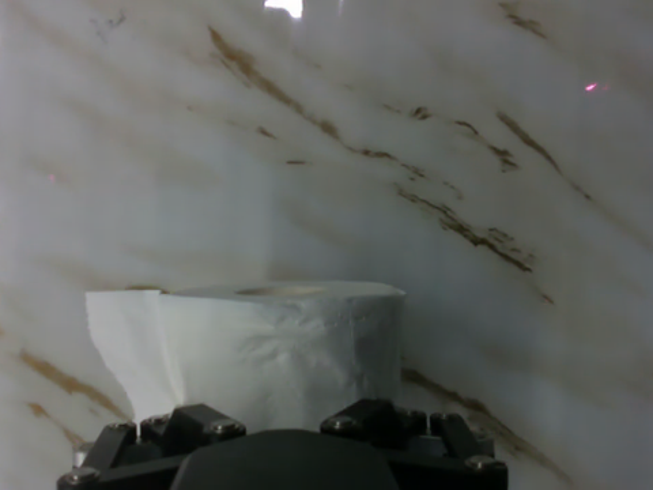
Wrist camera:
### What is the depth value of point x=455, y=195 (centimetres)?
35.8 cm

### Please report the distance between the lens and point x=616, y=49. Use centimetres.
35.7 cm

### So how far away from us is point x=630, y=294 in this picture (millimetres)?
363 mm

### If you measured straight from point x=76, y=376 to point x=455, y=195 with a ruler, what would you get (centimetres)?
24.5 cm

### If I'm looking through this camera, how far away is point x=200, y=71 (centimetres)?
35.2 cm

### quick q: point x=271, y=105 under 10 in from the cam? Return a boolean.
false

